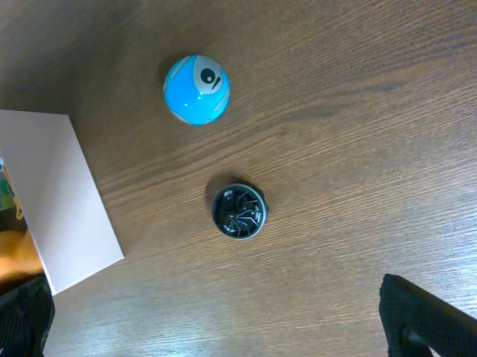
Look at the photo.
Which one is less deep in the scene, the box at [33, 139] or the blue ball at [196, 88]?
the blue ball
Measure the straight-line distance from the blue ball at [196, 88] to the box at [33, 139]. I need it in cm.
18.8 centimetres
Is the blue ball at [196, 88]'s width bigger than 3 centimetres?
yep
